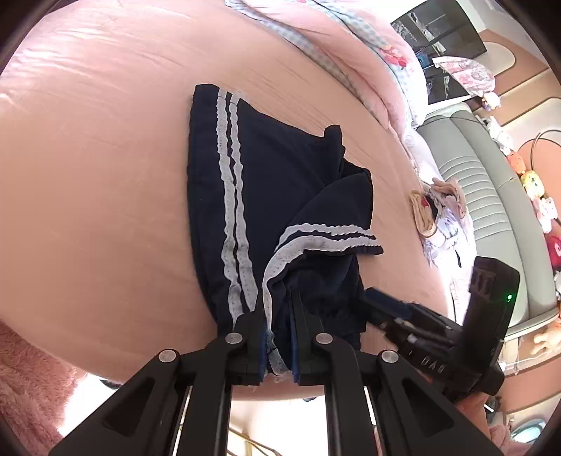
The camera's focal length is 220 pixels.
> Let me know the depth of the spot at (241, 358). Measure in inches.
~3.0 in
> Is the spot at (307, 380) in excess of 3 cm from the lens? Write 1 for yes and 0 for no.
1
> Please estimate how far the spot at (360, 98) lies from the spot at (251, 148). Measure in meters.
~0.636 m
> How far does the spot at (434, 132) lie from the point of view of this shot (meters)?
~1.024 m
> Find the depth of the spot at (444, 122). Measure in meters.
~0.971 m
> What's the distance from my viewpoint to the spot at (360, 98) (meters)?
~0.587 m
